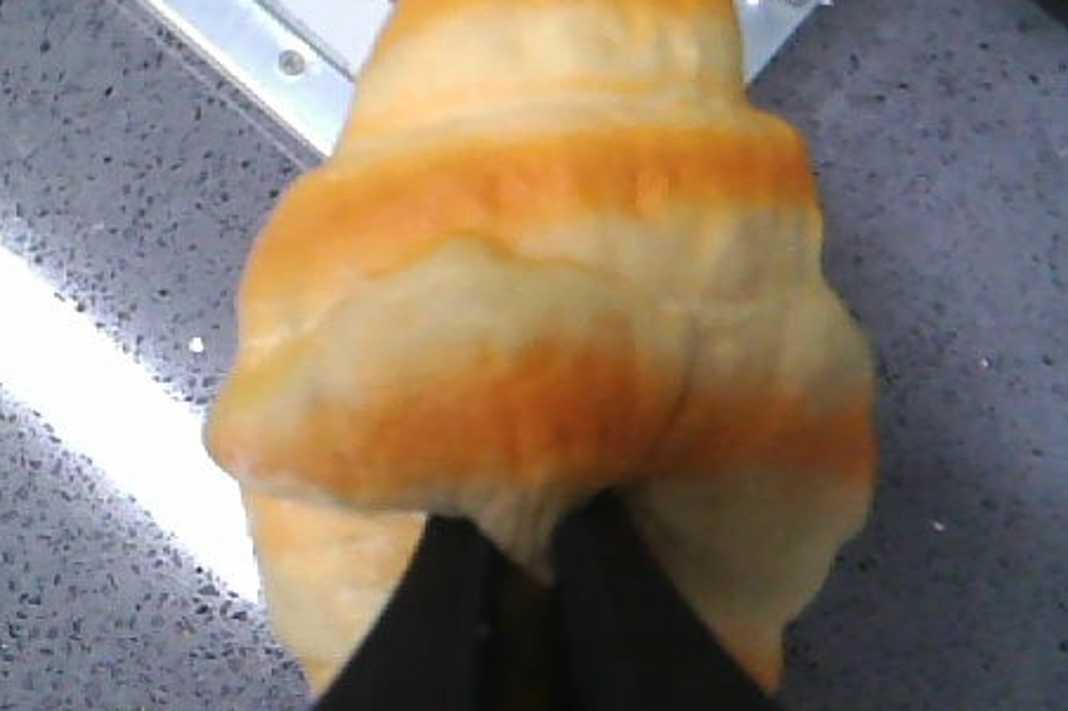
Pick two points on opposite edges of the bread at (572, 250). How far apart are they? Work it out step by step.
Actual size ≈ 6.1 cm
Opposite edges: (254, 249), (819, 252)
Size in pixels = √((819 - 254)² + (252 - 249)²) = 565 px
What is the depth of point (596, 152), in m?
0.12
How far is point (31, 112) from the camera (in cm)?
29.7
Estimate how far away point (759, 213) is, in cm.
12.1
